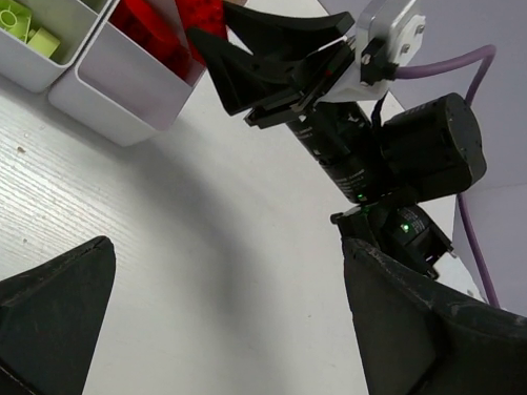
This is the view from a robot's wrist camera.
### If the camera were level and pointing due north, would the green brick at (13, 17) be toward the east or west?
west

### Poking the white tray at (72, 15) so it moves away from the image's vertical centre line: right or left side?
right

